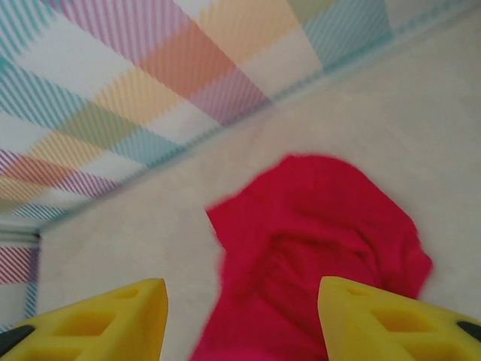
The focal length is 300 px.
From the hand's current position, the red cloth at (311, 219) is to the right.
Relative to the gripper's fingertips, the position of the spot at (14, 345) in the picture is lower.
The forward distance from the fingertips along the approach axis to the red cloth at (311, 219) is 21.1 cm.
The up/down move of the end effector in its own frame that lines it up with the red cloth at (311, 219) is 11.3 cm down.
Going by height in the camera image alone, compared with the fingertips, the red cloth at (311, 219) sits higher.
